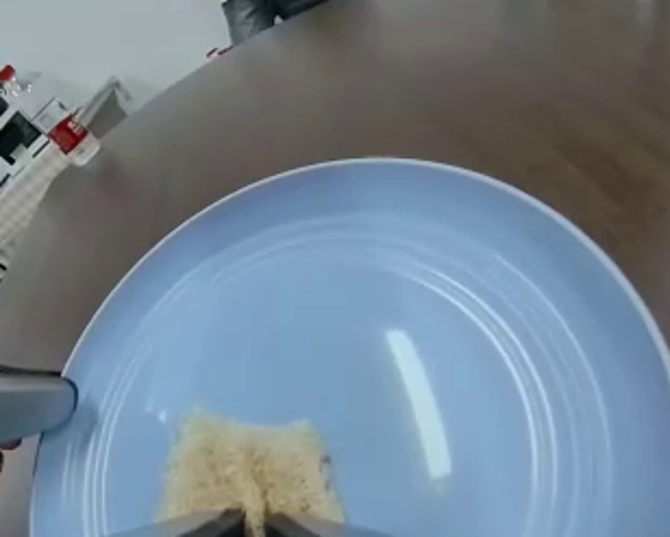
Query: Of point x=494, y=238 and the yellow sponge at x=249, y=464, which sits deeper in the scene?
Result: Point x=494, y=238
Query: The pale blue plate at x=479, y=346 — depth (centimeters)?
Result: 12.3 cm
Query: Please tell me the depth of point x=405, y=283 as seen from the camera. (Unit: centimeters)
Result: 14.7 cm
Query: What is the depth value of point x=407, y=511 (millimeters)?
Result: 97 mm
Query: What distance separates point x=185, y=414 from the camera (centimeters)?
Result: 13.4 cm
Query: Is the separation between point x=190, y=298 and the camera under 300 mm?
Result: Yes
